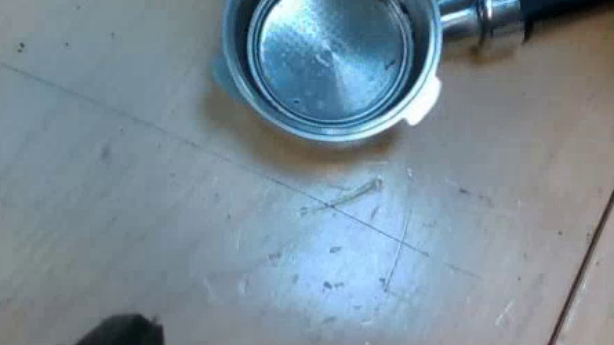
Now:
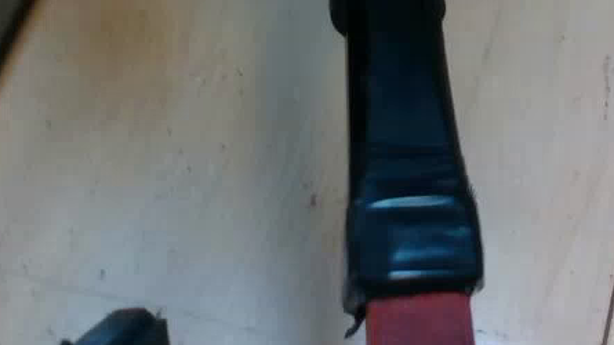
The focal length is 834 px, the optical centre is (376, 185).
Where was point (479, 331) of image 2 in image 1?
[462, 191]
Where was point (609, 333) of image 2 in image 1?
[607, 216]
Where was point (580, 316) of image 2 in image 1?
[579, 192]
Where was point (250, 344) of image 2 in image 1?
[194, 161]
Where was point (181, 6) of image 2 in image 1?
out of view
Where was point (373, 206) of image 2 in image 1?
moved
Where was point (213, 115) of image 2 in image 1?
out of view
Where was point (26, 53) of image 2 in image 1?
out of view
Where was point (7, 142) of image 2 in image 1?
out of view
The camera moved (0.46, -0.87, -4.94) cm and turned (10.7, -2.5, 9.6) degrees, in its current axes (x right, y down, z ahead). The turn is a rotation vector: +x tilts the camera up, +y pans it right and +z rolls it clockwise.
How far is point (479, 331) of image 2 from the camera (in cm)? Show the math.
In image 1: (462, 191)
Lens distortion: small
Without the rotation = (462, 191) rotated by (-10.7, 2.5, -9.6) degrees = (514, 331)
Disparity in x = 514 − 479 = 35 px
Pixels from centre = 514 − 376 = 138 px
Depth = (focal length × move right − pixels from centre × move ahead) / disparity = (834 × 0.46 − 138 × (-4.94)) / 35 = (383.64 − (-681.72)) / 35 = 1065.36 / 35 = 30.4 cm
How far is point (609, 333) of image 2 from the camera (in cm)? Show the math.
In image 1: (607, 216)
Lens distortion: small
Without the rotation = (607, 216) rotated by (-10.7, 2.5, -9.6) degrees = (667, 332)
Disparity in x = 667 − 609 = 58 px
Pixels from centre = 667 − 376 = 291 px
Depth = (focal length × move right − pixels from centre × move ahead) / disparity = (834 × 0.46 − 291 × (-4.94)) / 58 = (383.64 − (-1437.54)) / 58 = 1821.18 / 58 = 31.4 cm
